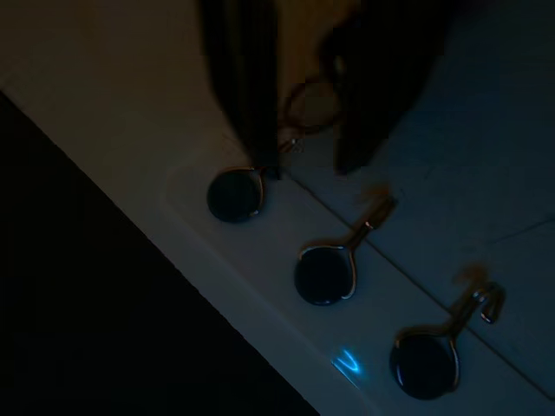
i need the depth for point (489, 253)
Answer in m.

0.117 meters.

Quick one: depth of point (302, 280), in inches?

5.2 inches.

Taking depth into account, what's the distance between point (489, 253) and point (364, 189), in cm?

4.8 centimeters.

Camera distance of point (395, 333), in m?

0.123 meters.

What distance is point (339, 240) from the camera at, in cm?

12.9 centimeters.

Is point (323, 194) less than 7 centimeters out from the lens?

No.

